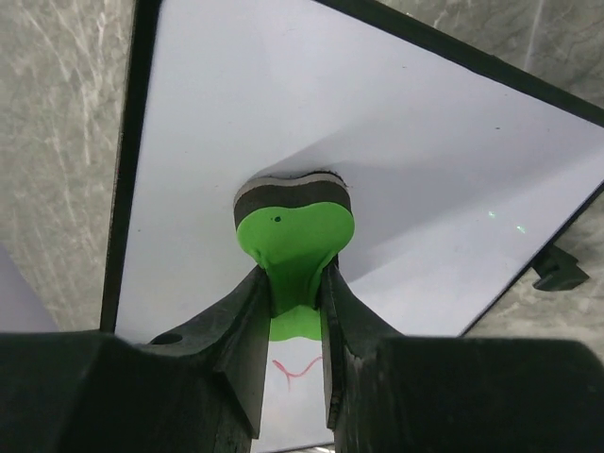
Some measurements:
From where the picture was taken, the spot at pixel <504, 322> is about 0.25 m away.
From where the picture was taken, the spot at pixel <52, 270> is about 0.53 m away.
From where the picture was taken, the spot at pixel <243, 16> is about 0.09 m away.
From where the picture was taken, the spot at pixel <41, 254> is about 0.52 m away.
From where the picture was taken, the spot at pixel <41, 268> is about 0.54 m away.
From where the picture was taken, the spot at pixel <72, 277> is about 0.51 m away.
